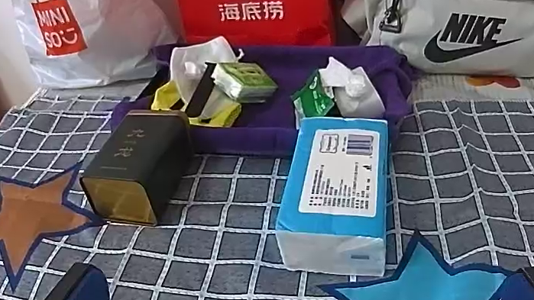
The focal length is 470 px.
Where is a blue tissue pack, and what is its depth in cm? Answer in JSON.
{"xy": [332, 208], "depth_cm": 38.6}
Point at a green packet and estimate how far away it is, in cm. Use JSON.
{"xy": [311, 101], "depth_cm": 57.1}
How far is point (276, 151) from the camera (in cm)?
52.7
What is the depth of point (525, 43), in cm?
61.8
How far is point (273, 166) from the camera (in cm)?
52.1
